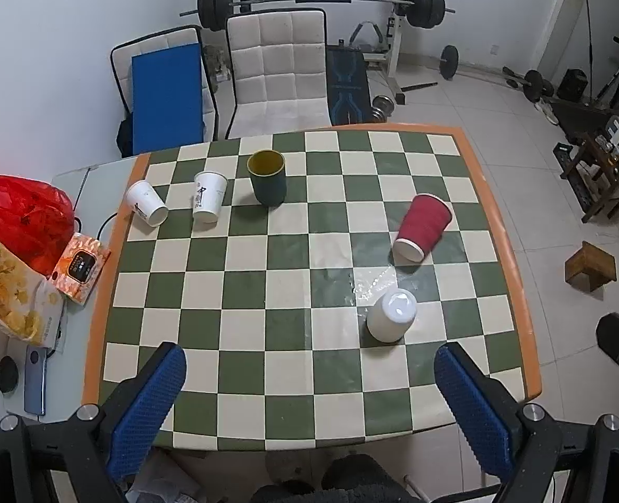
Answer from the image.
The actual distance between the white cup at <390, 317> and the dark green cup at <269, 176> is close to 31.6cm.
The actual distance between point <392, 73> and point <87, 360> is close to 237.2cm.
The actual distance between the barbell rack at <397, 21> and the red ribbed cup at <424, 227> is close to 187.8cm.
The actual distance between the green-and-cream checkered table at <254, 317> and point <568, 346> is close to 153.8cm.
The actual distance between the tissue pack at <81, 267> and point <349, 311> is close to 53.3cm.
The actual distance between point <200, 464> and point <364, 138> is close to 121.0cm.
The distance from the camera to the red ribbed cup at <424, 227> comes out to 54.5cm.
In this image, the depth of point <392, 73> is roughly 201.4cm.
